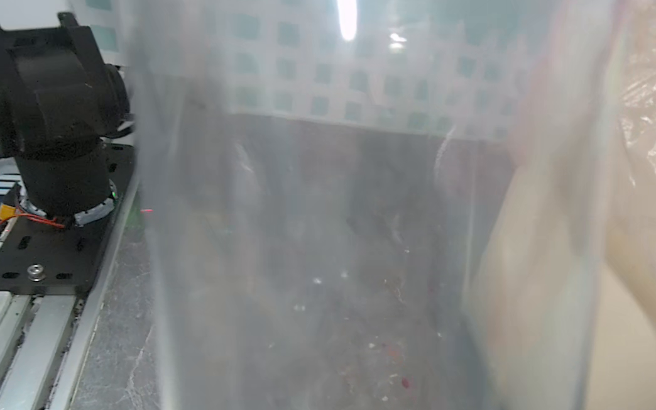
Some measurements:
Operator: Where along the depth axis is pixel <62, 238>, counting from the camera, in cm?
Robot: 38.7 centimetres
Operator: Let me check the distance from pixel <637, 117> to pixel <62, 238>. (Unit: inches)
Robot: 16.5 inches
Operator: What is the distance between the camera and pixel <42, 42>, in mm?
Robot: 325 millimetres
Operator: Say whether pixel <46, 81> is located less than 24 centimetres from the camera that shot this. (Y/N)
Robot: N
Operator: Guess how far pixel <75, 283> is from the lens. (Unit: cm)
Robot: 35.2 centimetres
